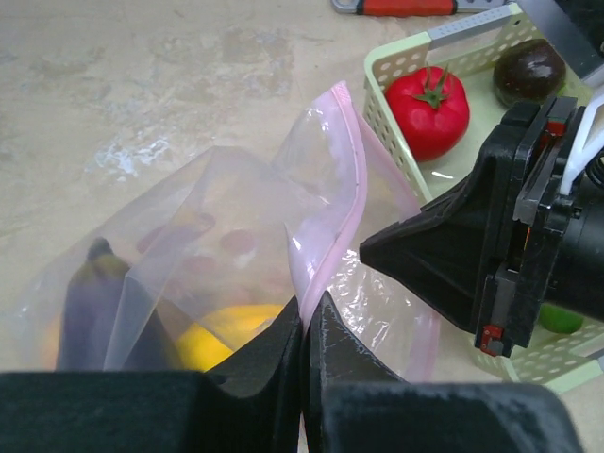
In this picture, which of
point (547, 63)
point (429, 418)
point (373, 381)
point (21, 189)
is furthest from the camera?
point (21, 189)

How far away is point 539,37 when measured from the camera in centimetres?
37.4

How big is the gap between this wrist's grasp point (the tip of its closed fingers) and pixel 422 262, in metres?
0.082

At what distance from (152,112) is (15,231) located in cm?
16.1

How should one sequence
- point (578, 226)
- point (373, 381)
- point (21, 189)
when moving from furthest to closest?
point (21, 189) > point (578, 226) > point (373, 381)

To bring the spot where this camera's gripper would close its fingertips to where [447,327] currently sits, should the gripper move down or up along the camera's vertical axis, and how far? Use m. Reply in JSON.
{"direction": "down", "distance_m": 0.067}

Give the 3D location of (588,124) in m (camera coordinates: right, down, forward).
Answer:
(0.090, -0.032, 0.119)

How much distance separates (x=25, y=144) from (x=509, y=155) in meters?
0.425

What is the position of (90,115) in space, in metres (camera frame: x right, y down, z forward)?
(-0.202, -0.106, 0.405)

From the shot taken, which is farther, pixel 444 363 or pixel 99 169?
pixel 99 169

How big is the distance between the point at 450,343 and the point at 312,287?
28.2 centimetres

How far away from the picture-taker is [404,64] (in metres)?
0.347

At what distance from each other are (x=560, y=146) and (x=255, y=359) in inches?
5.12

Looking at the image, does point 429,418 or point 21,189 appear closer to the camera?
point 429,418

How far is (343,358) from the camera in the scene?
0.084 m

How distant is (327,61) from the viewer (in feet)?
1.375

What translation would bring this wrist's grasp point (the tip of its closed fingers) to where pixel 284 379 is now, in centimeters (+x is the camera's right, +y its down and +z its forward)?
(-0.7, 0.2, -7.6)

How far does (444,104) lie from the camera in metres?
0.335

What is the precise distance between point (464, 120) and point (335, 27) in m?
0.182

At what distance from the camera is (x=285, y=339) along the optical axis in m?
0.096

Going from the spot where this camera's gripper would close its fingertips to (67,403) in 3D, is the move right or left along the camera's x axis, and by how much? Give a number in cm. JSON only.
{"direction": "left", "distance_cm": 2.2}

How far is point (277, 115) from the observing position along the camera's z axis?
0.405 metres

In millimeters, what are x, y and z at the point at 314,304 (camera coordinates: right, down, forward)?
(4, 24, 124)

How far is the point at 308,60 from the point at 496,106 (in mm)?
200

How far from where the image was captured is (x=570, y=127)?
146 mm

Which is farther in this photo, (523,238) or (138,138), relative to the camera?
(138,138)

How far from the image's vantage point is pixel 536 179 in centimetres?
13.0
